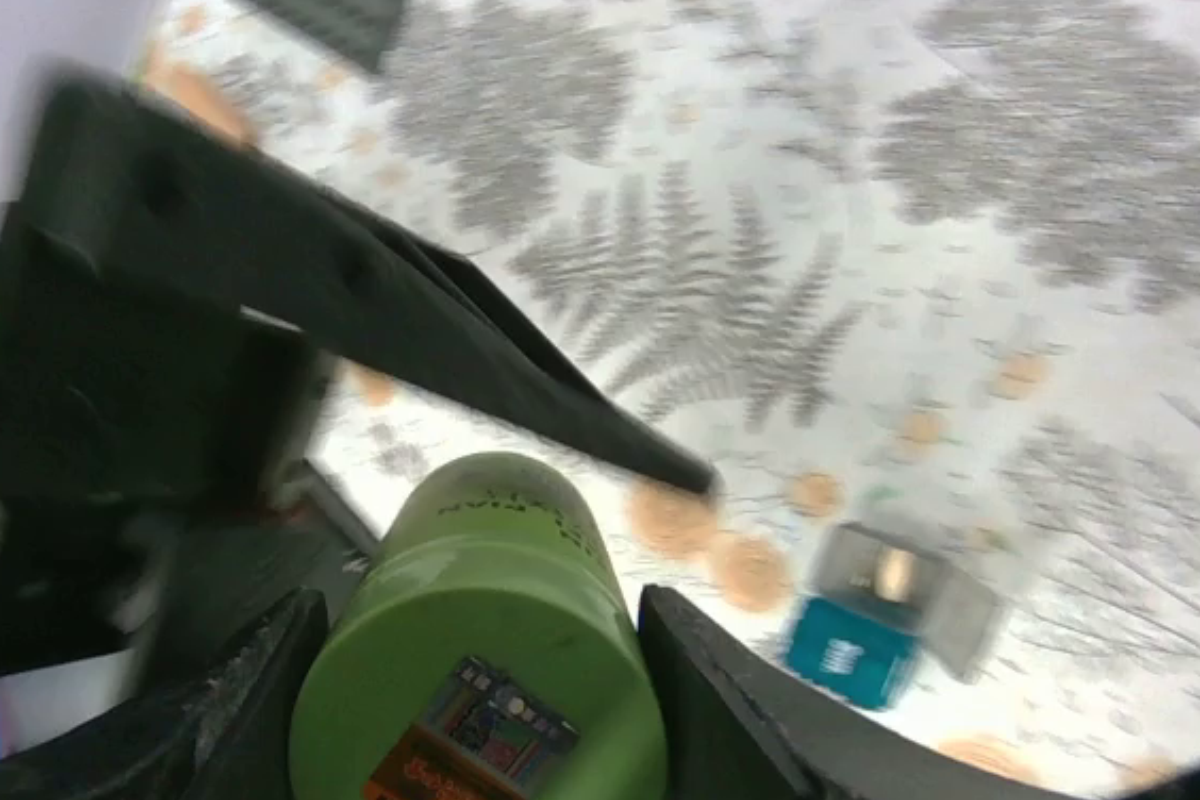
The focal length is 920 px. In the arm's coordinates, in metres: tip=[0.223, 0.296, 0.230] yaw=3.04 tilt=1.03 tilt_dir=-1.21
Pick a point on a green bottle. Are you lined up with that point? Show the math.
Green bottle: pixel (475, 722)
Spot straight below the gripper: (857, 542)
Error right in the image ≈ 0.022 m (measured parallel to the ground, though from here the point appears left of the landing spot)
Error up in the image ≈ -0.009 m
Image right, in the arm's axes = (cos(yaw), sin(yaw)) = (cos(3.04), sin(3.04)) = (-0.995, 0.101)
Image up, in the arm's axes = (-sin(yaw), cos(yaw)) = (-0.101, -0.995)
Move = error right × image right + error up × image up = 0.022 × (-0.995, 0.101) + (-0.009) × (-0.101, -0.995) = (-0.021, 0.011) m
New position = tip + move = (0.223, 0.296) + (-0.021, 0.011) = (0.202, 0.307) m
Length of the move = √((-0.021)² + 0.011²) = 0.024 m
Lined up (within 0.02 m)? 0.024 ≥ 0.02, so no
